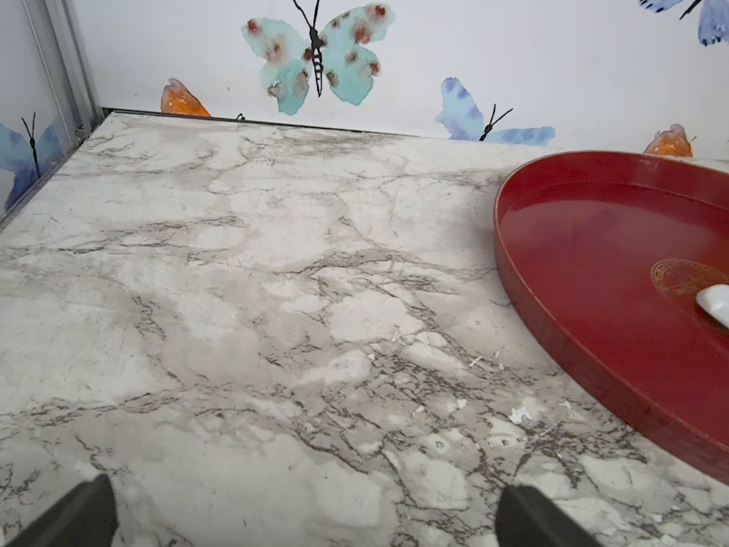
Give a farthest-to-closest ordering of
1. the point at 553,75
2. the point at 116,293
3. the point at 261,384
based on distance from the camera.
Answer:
the point at 553,75, the point at 116,293, the point at 261,384

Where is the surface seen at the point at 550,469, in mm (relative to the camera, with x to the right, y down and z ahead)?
(87, 88, 216)

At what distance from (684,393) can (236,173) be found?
1.127 ft

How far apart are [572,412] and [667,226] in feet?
0.752

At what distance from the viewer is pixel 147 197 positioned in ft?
1.042

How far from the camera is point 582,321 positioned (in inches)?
11.38

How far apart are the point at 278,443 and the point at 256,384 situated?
0.111 ft

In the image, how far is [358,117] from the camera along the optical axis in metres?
0.480

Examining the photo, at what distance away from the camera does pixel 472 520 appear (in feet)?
0.629

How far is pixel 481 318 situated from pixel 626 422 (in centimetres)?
8.7

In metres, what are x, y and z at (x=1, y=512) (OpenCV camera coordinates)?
(-0.153, 0.095, 0.154)

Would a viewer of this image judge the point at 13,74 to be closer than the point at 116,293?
No

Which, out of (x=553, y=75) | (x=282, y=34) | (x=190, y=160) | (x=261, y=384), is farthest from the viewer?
(x=553, y=75)

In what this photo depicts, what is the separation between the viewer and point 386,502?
0.622ft

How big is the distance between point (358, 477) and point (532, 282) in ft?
0.604

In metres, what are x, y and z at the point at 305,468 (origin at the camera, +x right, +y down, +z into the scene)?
(-0.029, 0.085, 0.193)

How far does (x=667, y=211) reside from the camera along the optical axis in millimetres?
407

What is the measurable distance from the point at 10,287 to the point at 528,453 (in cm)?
31.3

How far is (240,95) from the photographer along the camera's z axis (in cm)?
45.5

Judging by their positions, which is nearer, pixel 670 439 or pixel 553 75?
pixel 670 439

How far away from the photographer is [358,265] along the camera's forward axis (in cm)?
29.8

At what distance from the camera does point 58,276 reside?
0.245 meters

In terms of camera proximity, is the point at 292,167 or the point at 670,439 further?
the point at 292,167
